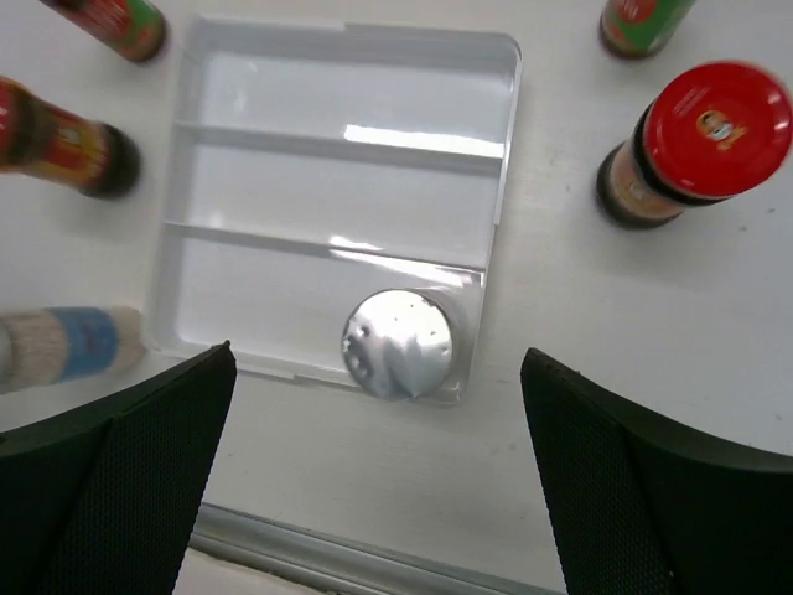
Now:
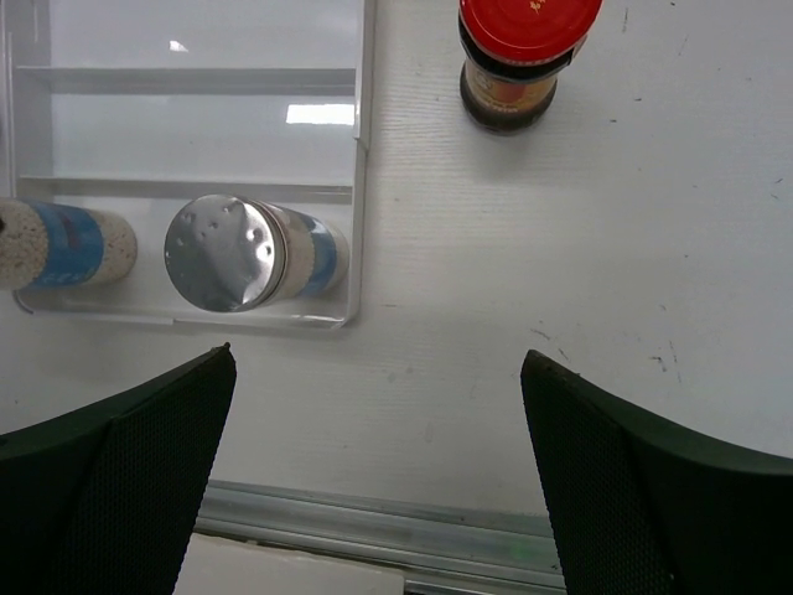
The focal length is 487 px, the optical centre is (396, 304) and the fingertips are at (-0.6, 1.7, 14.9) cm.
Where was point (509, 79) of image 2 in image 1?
[673, 201]
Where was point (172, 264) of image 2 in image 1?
[350, 352]
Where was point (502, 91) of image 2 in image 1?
[657, 205]
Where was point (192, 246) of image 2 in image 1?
[373, 337]
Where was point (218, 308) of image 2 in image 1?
[390, 398]
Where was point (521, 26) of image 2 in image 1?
[703, 162]
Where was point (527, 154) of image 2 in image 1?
[649, 250]
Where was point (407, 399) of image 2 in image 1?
[508, 475]
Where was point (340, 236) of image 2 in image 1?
[464, 311]
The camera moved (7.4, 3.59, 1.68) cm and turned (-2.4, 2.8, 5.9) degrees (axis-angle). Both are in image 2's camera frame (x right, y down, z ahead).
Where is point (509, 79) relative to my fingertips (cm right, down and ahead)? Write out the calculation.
In image 1: (673, 201)
Lens distortion: small
Corrected for the turn = (673, 201) rotated by (2.4, -2.8, -5.9) degrees = (632, 156)
Parallax in x = 632 - 509 = 123 px
Pixels from centre = 632 - 396 = 236 px
Depth = (focal length * move right - pixels from centre * move ahead) / parallax = (487 * 7.4 - 236 * 1.68) / 123 = (3603.8 - 396.48) / 123 = 3207.32 / 123 = 26.1 cm
Right of the camera = (x - centre x) * depth / focal length = (509 - 396) * 26.1 / 487 = 6.1 cm
Down from the camera = (y - centre y) * depth / focal length = (79 - 304) * 26.1 / 487 = -12.1 cm
From the fingertips = (right, down, depth) - fingertips = (6.1, -12.1, 26.1) - (-0.6, 1.7, 14.9) = (6.7, -13.8, 11.2) cm
Between the fingers? no
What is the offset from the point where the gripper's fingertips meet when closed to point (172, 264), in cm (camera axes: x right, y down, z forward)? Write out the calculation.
In image 1: (350, 352)
Lens distortion: small
Corrected for the turn = (350, 352) rotated by (2.4, -2.8, -5.9) degrees = (330, 337)
Parallax in x = 330 - 172 = 158 px
Pixels from centre = 330 - 396 = -66 px
Depth = (focal length * move right - pixels from centre * move ahead) / parallax = (487 * 7.4 - (-66) * 1.68) / 158 = (3603.8 - (-110.88)) / 158 = 3714.68 / 158 = 23.5 cm
Right of the camera = (x - centre x) * depth / focal length = (172 - 396) * 23.5 / 487 = -10.8 cm
Down from the camera = (y - centre y) * depth / focal length = (264 - 304) * 23.5 / 487 = -1.9 cm
From the fingertips = (right, down, depth) - fingertips = (-10.8, -1.9, 23.5) - (-0.6, 1.7, 14.9) = (-10.2, -3.6, 8.6) cm
Between the fingers? no
